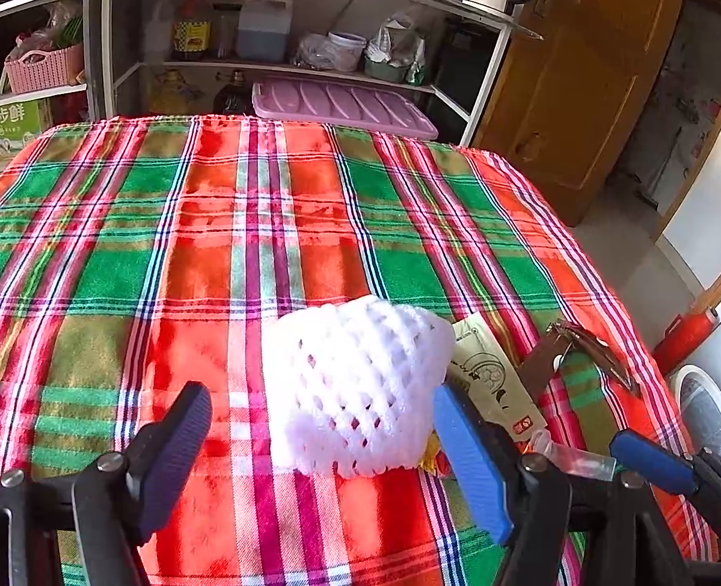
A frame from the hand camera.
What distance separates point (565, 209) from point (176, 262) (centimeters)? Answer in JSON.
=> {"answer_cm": 168.4}
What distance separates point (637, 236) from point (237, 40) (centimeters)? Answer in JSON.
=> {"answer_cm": 247.5}
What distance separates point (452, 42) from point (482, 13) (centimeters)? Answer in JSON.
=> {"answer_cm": 39.1}
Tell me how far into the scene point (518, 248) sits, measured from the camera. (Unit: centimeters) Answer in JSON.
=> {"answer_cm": 30.1}
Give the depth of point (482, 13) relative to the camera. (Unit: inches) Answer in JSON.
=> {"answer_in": 27.5}
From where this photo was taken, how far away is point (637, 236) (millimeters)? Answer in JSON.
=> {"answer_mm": 1932}
